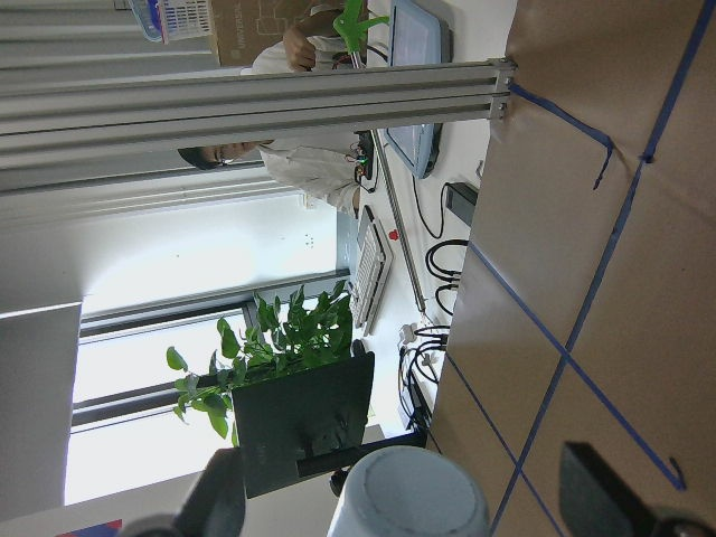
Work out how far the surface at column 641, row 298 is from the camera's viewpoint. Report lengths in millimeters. About 490 millimeters
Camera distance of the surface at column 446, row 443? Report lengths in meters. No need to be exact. About 1.00 meters
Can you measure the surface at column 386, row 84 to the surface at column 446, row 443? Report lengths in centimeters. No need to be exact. About 71 centimeters
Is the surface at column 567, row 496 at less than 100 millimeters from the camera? No
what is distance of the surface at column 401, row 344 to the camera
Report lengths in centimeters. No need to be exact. About 135 centimeters
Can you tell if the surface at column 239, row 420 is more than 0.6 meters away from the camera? Yes
